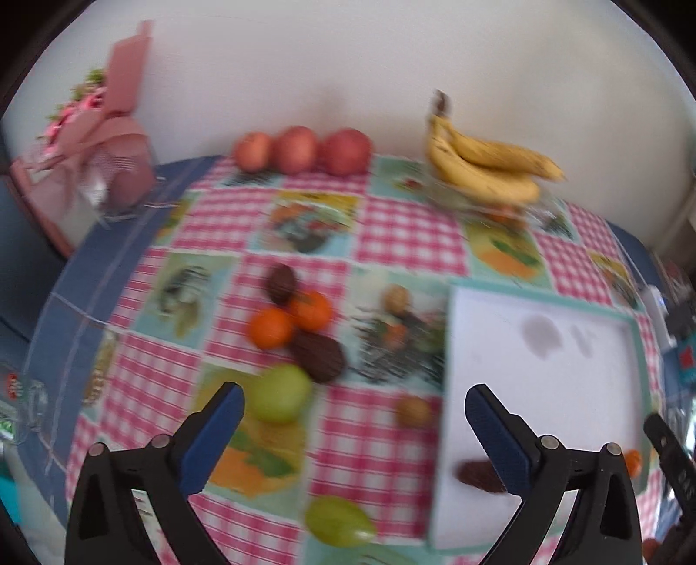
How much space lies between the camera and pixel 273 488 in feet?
0.544

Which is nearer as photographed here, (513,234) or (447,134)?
(447,134)

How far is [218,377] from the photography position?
0.211 meters

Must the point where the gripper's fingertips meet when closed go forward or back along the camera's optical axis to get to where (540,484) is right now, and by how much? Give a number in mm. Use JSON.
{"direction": "back", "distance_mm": 85}

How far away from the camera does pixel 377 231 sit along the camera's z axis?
29.2 centimetres

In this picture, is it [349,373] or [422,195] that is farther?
[422,195]

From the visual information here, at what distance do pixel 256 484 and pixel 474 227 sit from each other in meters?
0.361

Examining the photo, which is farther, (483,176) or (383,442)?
(483,176)

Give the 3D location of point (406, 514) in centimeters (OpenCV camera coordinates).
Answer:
(4.1, 16.0, 15.6)

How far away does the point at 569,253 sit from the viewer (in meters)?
0.291

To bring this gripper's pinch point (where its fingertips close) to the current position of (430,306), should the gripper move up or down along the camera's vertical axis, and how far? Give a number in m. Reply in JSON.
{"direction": "up", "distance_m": 0.034}

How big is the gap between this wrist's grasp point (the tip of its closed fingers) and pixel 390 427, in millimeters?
93

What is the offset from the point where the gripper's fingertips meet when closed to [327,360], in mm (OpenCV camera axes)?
(-18, 5, 63)

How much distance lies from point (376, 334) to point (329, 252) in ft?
0.334

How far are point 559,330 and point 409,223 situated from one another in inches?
8.45

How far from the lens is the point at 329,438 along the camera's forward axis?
0.622 ft

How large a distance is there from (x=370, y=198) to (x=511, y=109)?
0.287 meters

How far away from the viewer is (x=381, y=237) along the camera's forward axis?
287 millimetres

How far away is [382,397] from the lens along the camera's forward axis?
206mm

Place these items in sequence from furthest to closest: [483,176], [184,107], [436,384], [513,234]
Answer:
[184,107] > [513,234] > [483,176] > [436,384]

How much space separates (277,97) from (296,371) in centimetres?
42.8

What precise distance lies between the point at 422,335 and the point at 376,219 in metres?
0.150

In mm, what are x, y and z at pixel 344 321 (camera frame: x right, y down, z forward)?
(-7, 14, 242)

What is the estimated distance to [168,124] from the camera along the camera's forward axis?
0.359 meters

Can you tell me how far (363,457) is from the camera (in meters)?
0.182

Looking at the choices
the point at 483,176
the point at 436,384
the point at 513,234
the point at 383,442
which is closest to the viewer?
the point at 383,442

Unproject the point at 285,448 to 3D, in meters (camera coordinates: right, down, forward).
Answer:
(-0.053, 0.112, 0.184)
